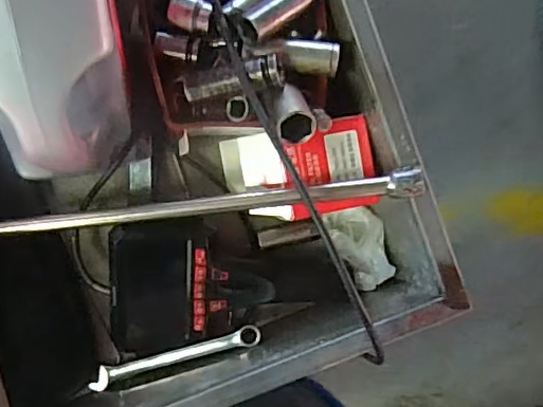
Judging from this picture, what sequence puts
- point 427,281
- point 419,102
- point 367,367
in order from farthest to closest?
point 419,102
point 367,367
point 427,281

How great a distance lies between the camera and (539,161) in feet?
5.450

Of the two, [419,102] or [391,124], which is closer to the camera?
[391,124]

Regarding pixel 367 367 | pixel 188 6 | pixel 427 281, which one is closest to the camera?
pixel 188 6

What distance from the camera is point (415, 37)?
65.83 inches

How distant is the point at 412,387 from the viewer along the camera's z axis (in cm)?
153.4

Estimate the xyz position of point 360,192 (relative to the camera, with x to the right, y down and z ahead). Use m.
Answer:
(0.071, -0.009, 0.491)

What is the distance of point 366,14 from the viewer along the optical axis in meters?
0.498

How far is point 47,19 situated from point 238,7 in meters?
0.189

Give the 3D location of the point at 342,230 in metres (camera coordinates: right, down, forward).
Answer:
(0.070, 0.028, 0.603)

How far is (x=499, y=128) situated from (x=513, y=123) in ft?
0.126

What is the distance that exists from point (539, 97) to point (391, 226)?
1234 millimetres

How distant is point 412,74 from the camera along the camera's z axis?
1.701m

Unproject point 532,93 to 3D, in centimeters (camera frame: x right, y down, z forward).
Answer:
(68.3, -29.0, 163.4)

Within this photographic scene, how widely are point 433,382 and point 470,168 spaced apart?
602mm

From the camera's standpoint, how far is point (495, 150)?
5.588ft

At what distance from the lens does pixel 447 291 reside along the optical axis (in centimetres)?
51.5

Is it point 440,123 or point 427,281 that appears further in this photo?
point 440,123

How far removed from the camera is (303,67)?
489 mm

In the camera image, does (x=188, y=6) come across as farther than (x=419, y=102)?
No

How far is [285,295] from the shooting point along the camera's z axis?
581 mm

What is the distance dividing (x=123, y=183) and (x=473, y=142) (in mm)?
1357

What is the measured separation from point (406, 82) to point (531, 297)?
0.677m
